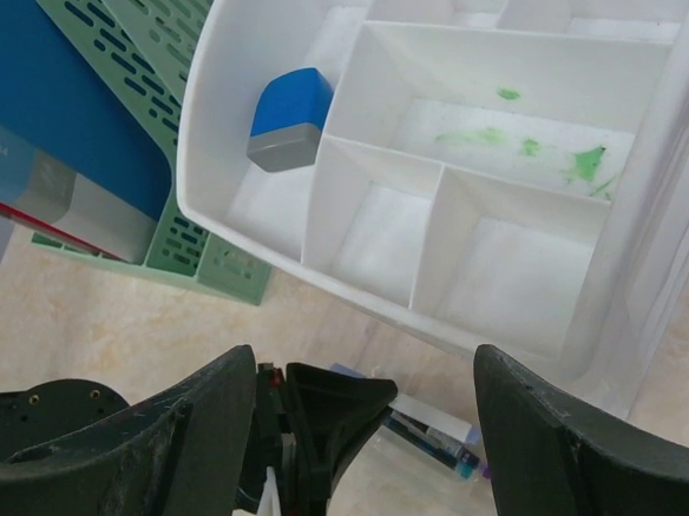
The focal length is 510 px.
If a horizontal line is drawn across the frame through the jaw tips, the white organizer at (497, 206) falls above it.
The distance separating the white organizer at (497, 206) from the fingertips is 0.09 meters.
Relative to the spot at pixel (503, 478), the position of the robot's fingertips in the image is higher.
